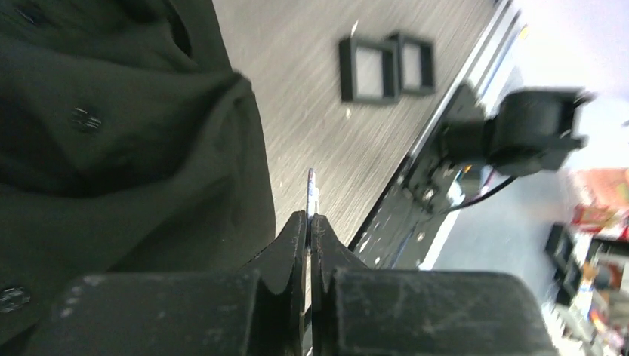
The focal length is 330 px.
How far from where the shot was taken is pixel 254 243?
0.229m

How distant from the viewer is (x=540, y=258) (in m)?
0.612

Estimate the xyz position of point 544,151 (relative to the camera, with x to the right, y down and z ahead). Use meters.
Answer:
(0.224, -0.026, 0.315)

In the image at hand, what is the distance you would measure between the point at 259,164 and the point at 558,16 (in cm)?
57.8

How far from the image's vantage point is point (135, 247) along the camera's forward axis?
0.184 m

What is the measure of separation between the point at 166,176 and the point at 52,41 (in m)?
0.098

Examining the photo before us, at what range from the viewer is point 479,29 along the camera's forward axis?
1.627ft

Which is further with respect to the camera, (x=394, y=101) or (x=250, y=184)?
(x=394, y=101)

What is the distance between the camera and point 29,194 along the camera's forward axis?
0.159 meters

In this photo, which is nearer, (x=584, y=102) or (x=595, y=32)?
(x=584, y=102)

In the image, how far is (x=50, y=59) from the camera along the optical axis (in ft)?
0.467

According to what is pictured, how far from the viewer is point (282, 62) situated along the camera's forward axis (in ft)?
1.002

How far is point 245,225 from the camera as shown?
0.216 metres

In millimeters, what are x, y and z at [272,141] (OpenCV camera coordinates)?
(-38, -34, 301)

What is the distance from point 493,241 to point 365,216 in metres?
0.278

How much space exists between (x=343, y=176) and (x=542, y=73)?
505 mm
